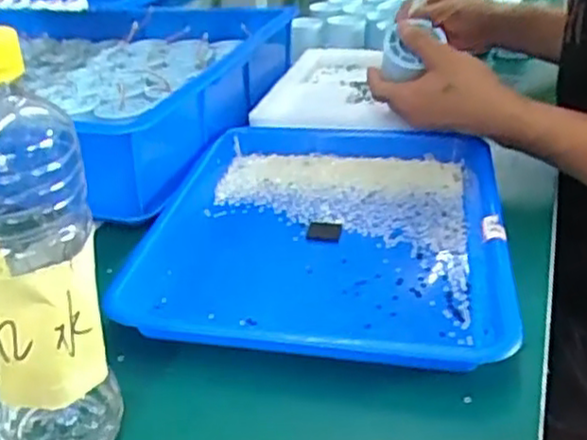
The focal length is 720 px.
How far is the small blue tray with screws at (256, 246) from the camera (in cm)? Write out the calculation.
Edge pixels: (102, 297), (521, 337)
True size ≈ 32.7 cm
Size in pixels = √((521 - 102)² + (337 - 297)²) = 421 px
Distance from the camera = focal length · true size / size in pixels = 720 · 32.7 / 421 = 55.9 cm
